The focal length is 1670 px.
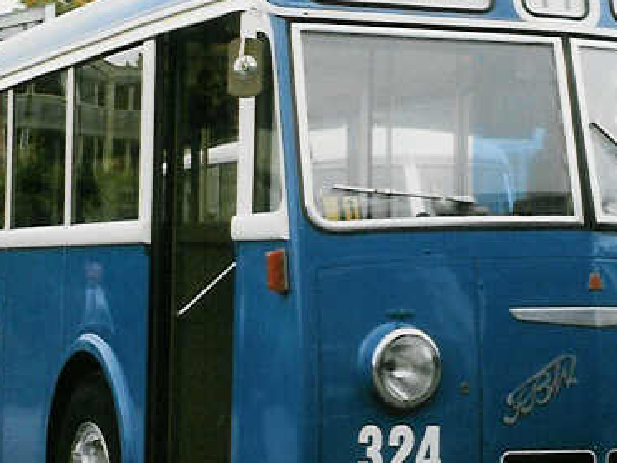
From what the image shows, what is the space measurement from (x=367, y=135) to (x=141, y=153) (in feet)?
5.01

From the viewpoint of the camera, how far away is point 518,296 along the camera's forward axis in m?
5.92

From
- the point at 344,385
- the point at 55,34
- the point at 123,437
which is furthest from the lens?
the point at 55,34

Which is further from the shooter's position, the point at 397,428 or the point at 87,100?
the point at 87,100

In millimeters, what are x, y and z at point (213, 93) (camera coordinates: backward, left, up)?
(-6863, 392, 566)

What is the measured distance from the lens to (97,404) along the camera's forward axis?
7410 mm

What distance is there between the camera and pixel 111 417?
23.7ft

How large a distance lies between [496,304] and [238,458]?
109cm

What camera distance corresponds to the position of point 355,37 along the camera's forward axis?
6.04m

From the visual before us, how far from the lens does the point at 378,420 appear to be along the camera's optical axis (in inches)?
226

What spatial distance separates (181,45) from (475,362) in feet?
6.77

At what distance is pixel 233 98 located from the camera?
21.6 ft

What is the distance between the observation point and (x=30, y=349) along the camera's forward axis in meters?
8.32

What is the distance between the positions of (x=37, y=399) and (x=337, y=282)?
9.19 feet

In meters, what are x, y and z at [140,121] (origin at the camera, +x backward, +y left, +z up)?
(-7.20, 0.72, 0.47)

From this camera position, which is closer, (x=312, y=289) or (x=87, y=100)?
(x=312, y=289)

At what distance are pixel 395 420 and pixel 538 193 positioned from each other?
39.2 inches

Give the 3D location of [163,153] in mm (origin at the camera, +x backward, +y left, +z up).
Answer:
(-7064, 613, 330)

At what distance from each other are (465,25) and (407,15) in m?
0.22

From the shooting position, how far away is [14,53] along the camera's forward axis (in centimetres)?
905

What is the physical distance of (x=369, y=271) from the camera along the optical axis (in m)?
5.82

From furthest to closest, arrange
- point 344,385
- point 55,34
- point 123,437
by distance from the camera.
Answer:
point 55,34, point 123,437, point 344,385

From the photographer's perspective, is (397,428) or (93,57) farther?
(93,57)
